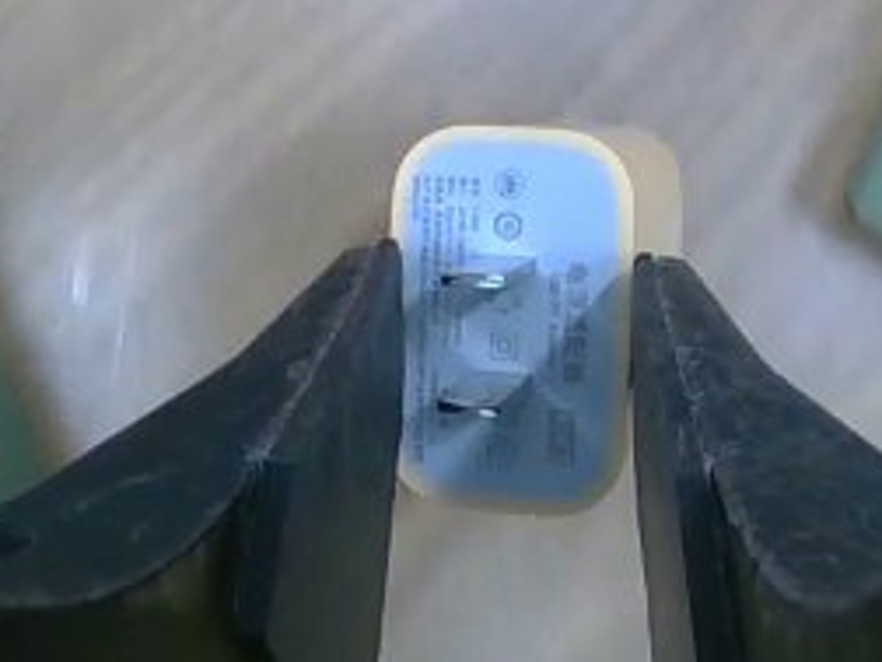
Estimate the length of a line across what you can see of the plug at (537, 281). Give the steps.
Physical size ≈ 4.2 cm
Endpoints: (537, 127), (537, 513)
Apparent size = 513 − 127 = 386 px
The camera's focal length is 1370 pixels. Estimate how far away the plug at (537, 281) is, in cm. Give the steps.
Distance from the camera = focal length × physical size / apparent size = 1370 × 4.2 / 386 = 14.9 cm
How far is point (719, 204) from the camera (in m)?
0.21
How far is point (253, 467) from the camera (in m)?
0.09
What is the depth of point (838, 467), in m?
0.09
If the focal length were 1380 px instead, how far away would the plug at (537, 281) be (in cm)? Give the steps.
Distance from the camera = focal length × physical size / apparent size = 1380 × 4.2 / 386 = 15.0 cm
